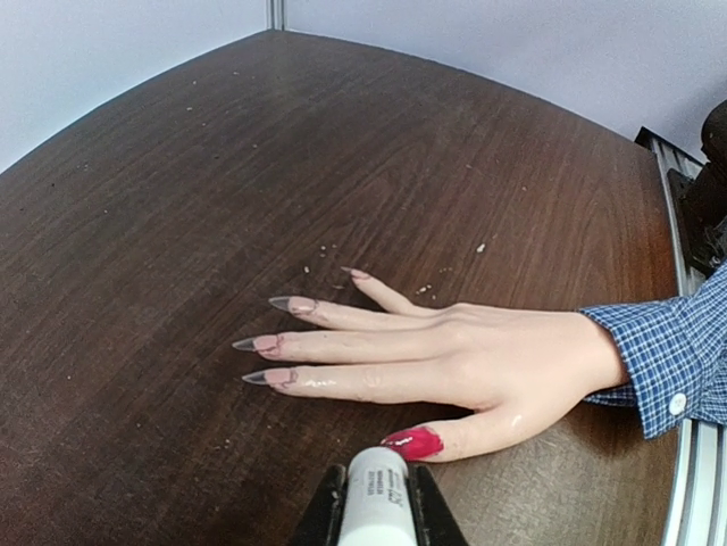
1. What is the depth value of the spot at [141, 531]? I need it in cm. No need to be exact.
Around 14 cm
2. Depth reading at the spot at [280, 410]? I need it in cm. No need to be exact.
Around 19 cm
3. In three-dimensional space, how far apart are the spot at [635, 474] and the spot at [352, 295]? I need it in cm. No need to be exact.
Around 21 cm
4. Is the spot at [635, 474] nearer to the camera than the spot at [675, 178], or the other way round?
The spot at [635, 474]
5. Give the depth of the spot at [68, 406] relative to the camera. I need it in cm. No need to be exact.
Around 17 cm
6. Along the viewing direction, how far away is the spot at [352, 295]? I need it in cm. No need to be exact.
Around 24 cm
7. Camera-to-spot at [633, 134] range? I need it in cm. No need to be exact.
Around 49 cm
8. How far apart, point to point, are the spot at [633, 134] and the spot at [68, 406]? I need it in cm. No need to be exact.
Around 74 cm
